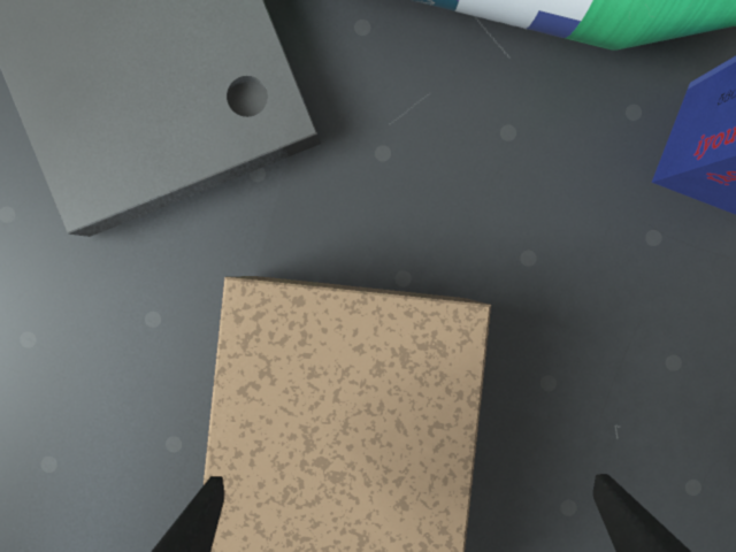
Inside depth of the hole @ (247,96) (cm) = 0.7
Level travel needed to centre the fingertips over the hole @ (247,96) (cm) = 12.9
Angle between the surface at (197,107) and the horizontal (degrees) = 0
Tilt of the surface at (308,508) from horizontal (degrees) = 0
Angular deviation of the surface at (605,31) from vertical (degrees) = 7
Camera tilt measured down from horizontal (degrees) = 90
